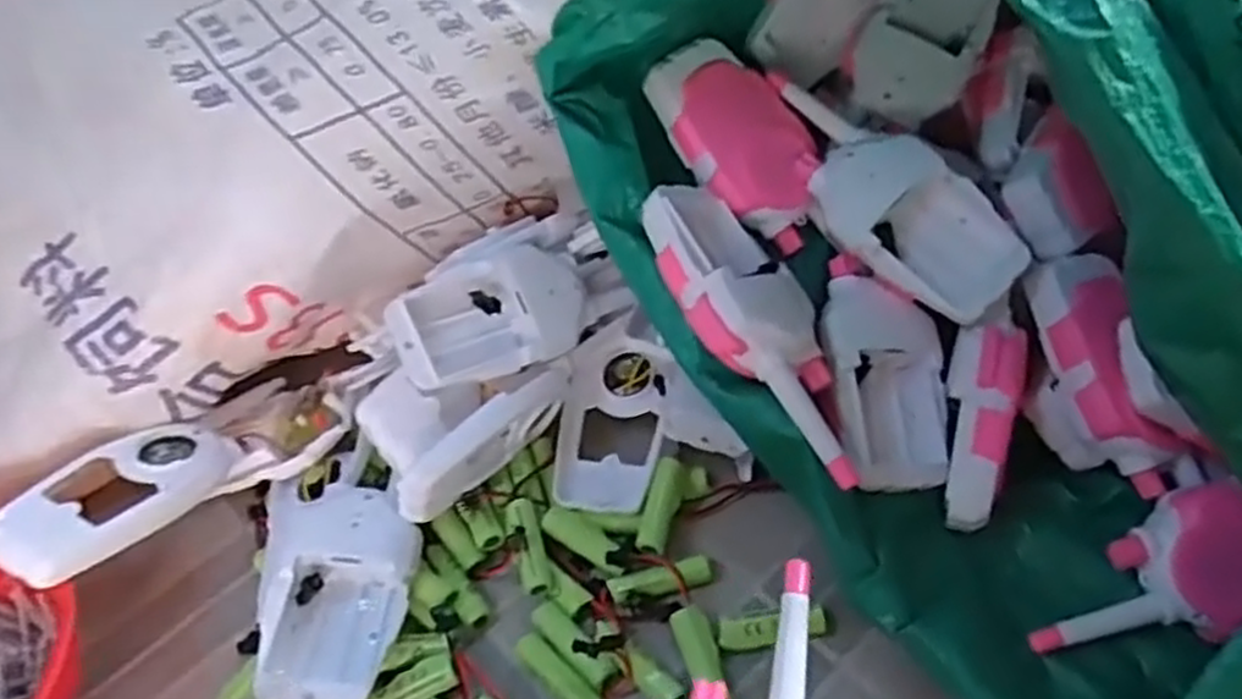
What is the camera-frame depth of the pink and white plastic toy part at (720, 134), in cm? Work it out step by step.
Opposite edges: (642, 84), (801, 245)
Real size across the view ≈ 12.1 cm
Size in the image = √((801 - 642)² + (245 - 84)²) = 226 px
Focal length ≈ 870 px
Distance from the camera = focal length · real size / size in the image = 870 · 12.1 / 226 = 46.6 cm
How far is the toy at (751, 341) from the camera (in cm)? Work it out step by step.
Opposite edges: (656, 188), (855, 486)
Real size across the view ≈ 17.1 cm
Size in the image = √((855 - 656)² + (486 - 188)²) = 358 px
Distance from the camera = focal length · real size / size in the image = 870 · 17.1 / 358 = 41.6 cm
